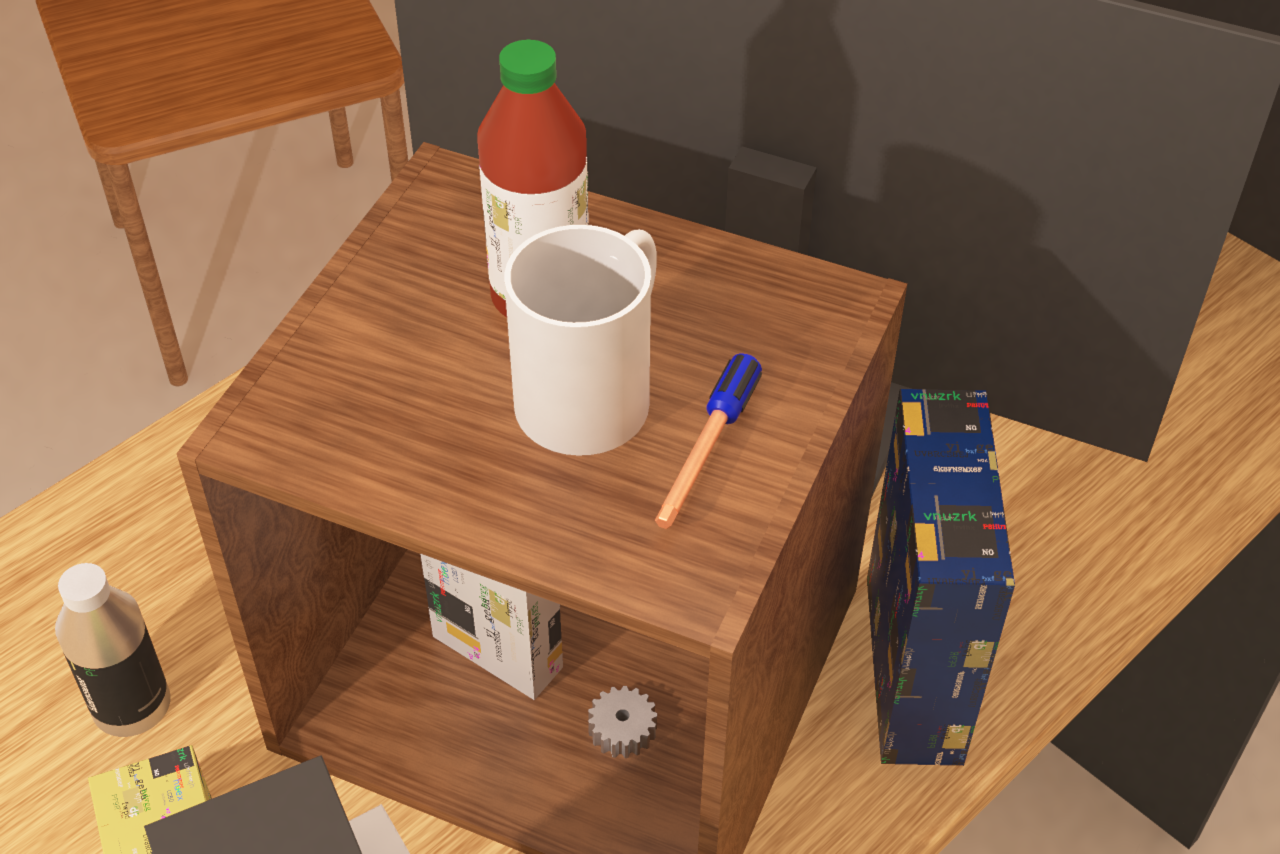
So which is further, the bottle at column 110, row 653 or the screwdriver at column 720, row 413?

bottle

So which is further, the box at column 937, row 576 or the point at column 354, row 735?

point at column 354, row 735

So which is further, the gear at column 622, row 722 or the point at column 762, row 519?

gear at column 622, row 722

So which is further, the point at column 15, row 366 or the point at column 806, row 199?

point at column 15, row 366

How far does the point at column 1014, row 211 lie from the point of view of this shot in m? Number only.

1.150

